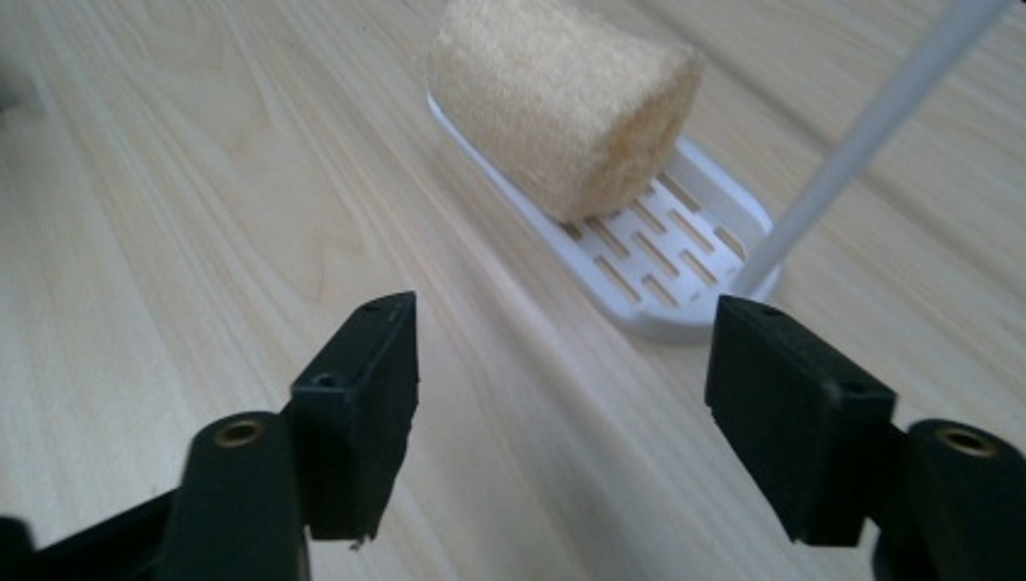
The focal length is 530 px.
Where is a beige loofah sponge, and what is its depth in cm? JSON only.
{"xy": [565, 93], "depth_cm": 15.5}
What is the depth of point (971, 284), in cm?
19.4
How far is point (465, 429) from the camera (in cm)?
16.3
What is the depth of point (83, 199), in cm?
20.1
